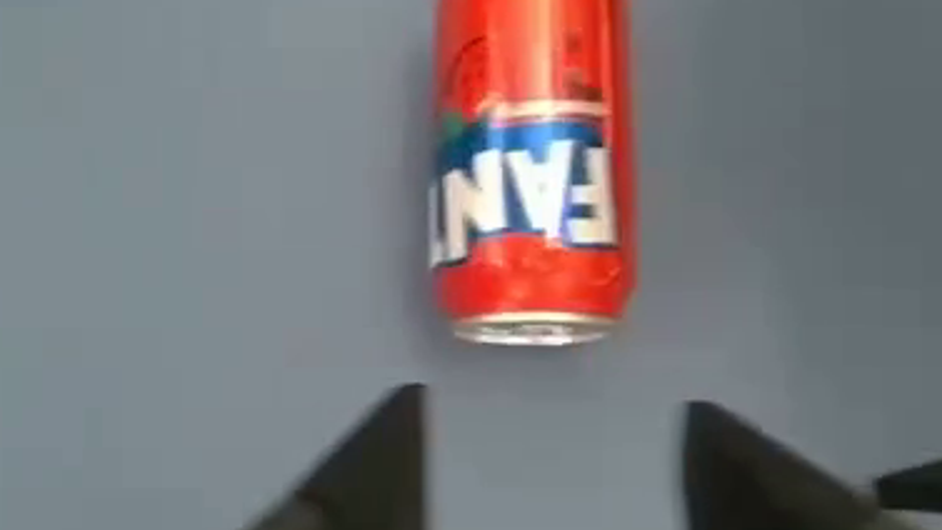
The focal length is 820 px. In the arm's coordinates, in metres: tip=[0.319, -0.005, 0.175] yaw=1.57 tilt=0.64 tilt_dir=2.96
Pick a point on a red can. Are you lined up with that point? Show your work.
Red can: at (528, 193)
Going straight down, the gripper lands at: (458, 489)
Error right in the picture ≈ 0.013 m
Error up in the picture ≈ 0.078 m
Picture right, in the arm's axes = (cos(yaw), sin(yaw)) = (cos(1.57), sin(1.57)) = (0.001, 1.000)
Picture up, in the arm's axes = (-sin(yaw), cos(yaw)) = (-1.000, 0.001)
Move = error right · picture right + error up · picture up = 0.013 · (0.001, 1.000) + 0.078 · (-1.000, 0.001) = (-0.078, 0.013) m
Goal = tip + move = (0.319, -0.005) + (-0.078, 0.013) = (0.241, 0.008) m
Distance to move = √((-0.078)² + 0.013²) = 0.079 m
Lined up (within 0.02 m)? 0.079 ≥ 0.02, so no
